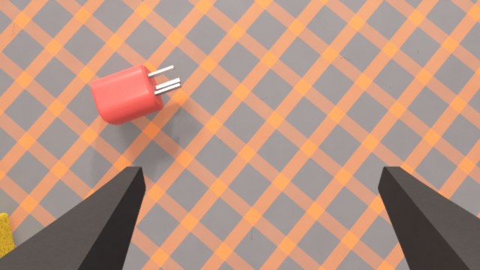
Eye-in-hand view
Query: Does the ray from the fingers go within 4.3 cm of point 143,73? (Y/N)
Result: N.
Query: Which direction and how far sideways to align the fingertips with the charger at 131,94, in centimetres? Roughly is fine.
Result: 8 cm to the left.
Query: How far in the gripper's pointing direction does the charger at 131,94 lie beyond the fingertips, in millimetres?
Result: 98 mm.
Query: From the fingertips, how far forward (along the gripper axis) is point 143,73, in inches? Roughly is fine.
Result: 4 in.
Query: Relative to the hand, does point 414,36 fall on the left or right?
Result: Right.
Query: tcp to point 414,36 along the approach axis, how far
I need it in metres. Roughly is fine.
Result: 0.16 m.
